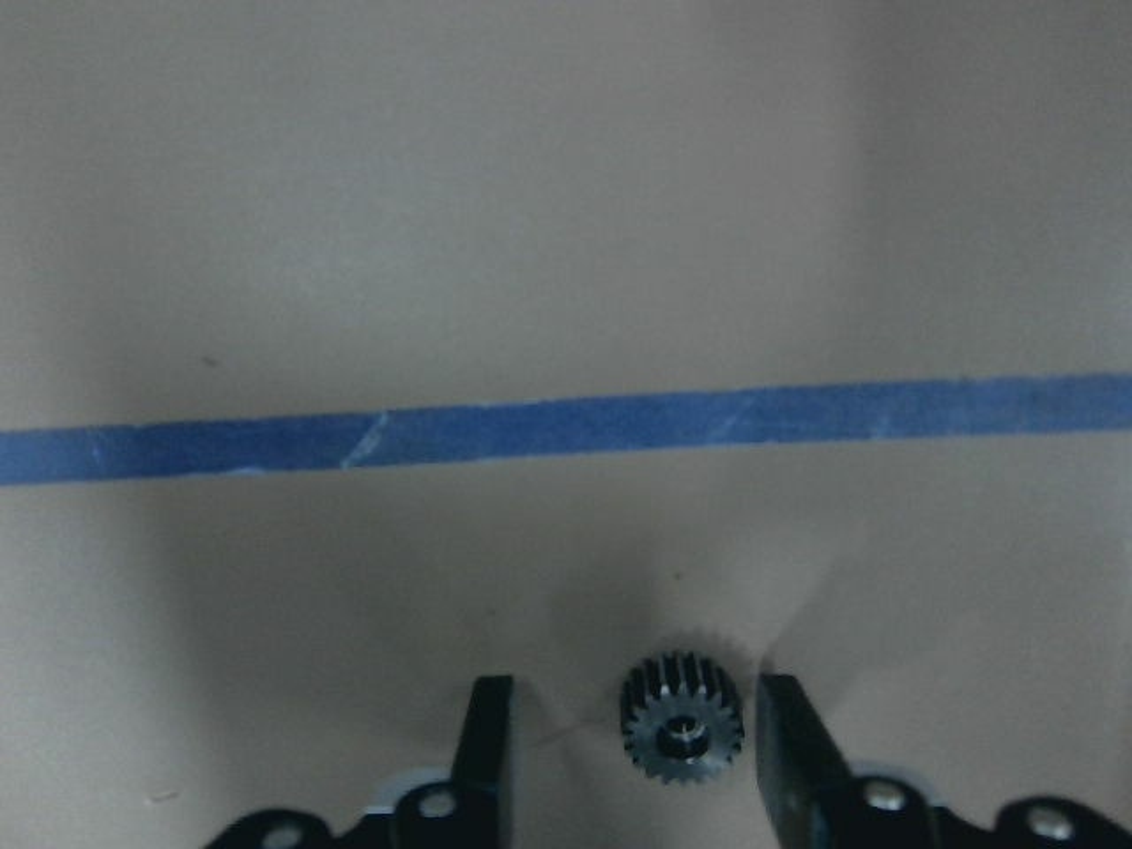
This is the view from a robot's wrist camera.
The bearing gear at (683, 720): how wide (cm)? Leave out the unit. 2.2
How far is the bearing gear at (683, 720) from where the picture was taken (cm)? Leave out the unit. 15.2
